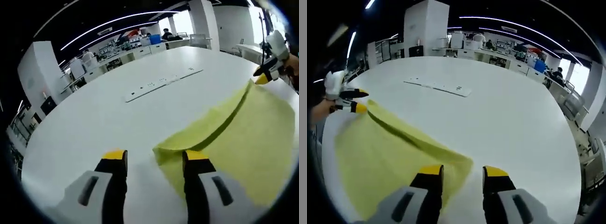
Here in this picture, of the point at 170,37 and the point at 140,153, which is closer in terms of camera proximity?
the point at 140,153

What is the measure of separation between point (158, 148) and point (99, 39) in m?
7.169

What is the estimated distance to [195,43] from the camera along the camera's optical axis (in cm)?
203.7

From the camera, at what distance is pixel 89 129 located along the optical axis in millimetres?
218

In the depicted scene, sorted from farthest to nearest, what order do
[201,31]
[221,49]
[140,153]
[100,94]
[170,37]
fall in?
[221,49], [201,31], [170,37], [100,94], [140,153]

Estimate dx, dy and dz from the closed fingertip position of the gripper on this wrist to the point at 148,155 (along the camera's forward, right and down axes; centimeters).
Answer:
(1.2, -0.7, 1.7)

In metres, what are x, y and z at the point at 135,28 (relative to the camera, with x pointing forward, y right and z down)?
(4.853, -1.194, -5.418)

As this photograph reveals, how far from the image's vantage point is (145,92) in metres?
0.271

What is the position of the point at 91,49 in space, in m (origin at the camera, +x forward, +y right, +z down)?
(4.532, -4.048, -3.851)

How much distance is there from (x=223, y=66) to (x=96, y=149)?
19.57 inches

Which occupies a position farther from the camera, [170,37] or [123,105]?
[170,37]

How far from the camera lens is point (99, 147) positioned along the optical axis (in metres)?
0.164

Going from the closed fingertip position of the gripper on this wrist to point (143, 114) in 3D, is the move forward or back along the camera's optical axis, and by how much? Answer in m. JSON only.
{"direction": "forward", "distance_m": 0.085}

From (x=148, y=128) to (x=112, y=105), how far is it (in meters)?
0.153

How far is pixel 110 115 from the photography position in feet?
0.782

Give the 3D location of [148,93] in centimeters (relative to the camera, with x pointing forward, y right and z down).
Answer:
(26.7, -1.6, -4.3)

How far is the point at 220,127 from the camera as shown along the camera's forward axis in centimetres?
13.1

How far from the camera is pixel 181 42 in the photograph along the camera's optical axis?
7.431 ft

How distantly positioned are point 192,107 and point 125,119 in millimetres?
142

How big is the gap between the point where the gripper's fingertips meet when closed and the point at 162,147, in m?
0.019

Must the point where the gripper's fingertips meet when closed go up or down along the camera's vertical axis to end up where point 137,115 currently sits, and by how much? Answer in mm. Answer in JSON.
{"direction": "up", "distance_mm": 39}

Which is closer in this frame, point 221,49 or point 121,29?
point 221,49

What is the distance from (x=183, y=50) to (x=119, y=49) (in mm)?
5654

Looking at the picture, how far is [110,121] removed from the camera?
0.217 meters

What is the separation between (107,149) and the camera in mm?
159

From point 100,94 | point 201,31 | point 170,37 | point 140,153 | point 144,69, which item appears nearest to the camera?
point 140,153

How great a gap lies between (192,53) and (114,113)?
597 mm
